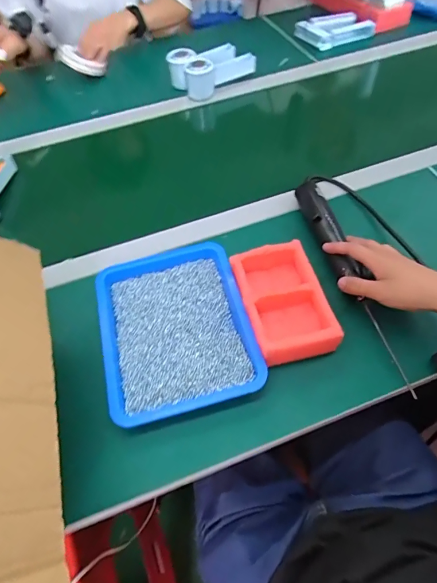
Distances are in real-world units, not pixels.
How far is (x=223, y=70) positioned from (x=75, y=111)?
37.6cm

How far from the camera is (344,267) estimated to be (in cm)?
49.0

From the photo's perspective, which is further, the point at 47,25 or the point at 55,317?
the point at 47,25

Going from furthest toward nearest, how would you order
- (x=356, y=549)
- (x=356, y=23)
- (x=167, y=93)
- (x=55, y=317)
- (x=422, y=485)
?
(x=356, y=23)
(x=167, y=93)
(x=55, y=317)
(x=422, y=485)
(x=356, y=549)

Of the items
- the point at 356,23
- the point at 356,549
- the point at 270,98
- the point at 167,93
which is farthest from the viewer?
the point at 270,98

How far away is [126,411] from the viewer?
1.376 feet

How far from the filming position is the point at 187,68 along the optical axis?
78.9 centimetres

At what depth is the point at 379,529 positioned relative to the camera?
405 mm

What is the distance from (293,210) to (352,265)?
0.153m

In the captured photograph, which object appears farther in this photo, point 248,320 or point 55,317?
point 55,317

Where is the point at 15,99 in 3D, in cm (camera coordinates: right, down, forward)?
(-46.9, -44.3, 89.5)

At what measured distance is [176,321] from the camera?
0.491 metres

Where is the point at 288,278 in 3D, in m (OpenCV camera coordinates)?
(0.093, -0.017, 0.517)

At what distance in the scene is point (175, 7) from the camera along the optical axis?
104.8 cm

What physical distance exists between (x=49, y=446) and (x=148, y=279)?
0.260 m

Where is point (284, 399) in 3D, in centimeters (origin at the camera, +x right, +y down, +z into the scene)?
(7.5, 12.3, 44.5)

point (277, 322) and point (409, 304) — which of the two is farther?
point (277, 322)

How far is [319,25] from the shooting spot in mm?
968

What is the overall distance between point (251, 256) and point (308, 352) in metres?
0.146

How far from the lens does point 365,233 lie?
1.964 feet

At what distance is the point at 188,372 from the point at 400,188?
45.6 centimetres

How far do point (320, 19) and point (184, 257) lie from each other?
2.746ft

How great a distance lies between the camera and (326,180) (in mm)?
631
